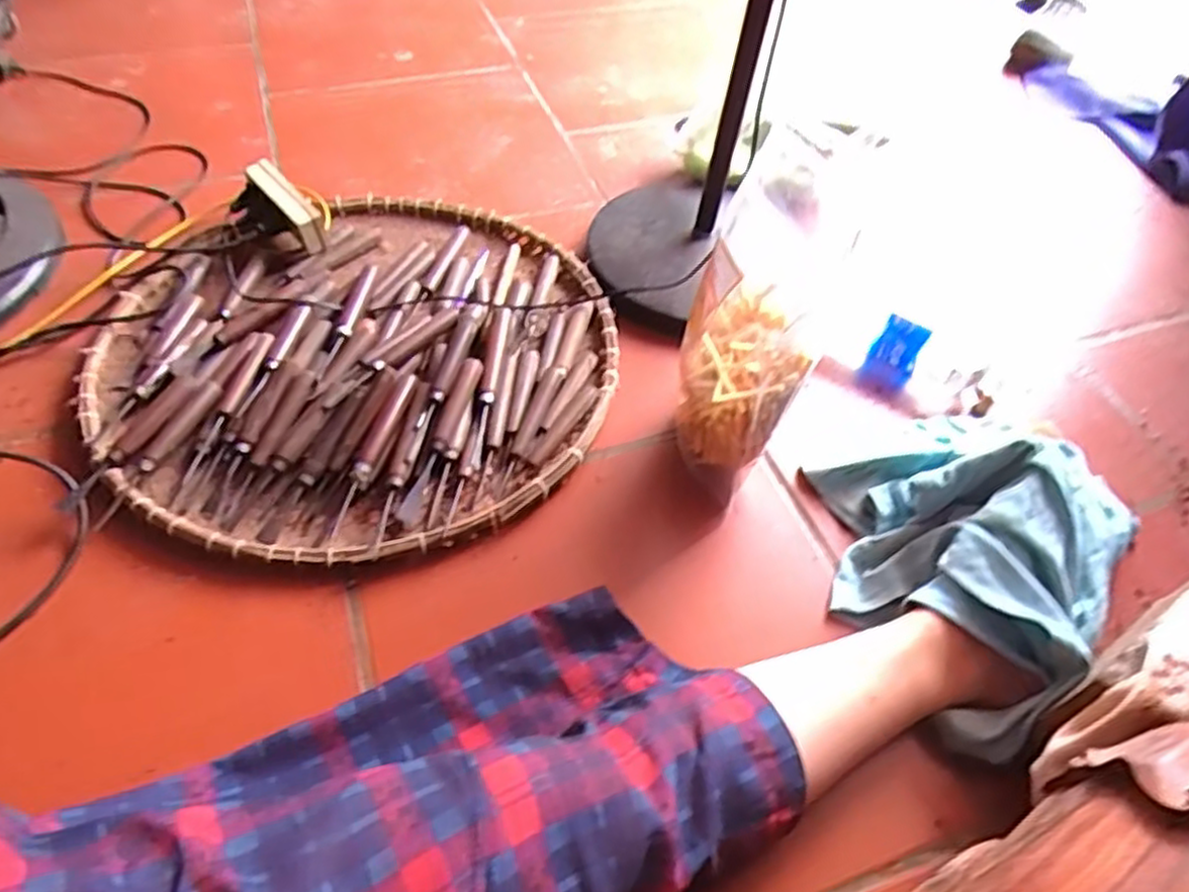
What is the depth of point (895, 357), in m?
0.818
